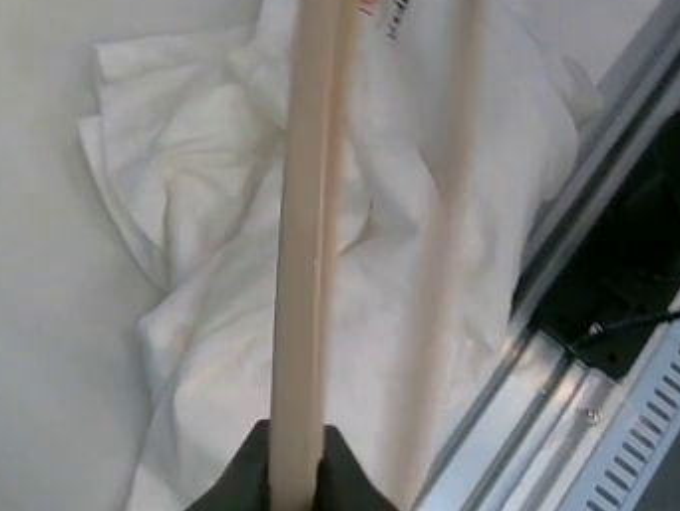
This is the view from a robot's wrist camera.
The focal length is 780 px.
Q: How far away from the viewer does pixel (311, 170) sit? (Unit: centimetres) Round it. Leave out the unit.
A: 12
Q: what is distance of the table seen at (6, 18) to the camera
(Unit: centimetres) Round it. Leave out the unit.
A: 50
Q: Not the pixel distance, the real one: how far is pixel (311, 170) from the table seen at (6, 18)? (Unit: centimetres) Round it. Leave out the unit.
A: 45
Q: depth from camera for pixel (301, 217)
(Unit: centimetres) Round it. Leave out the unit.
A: 12
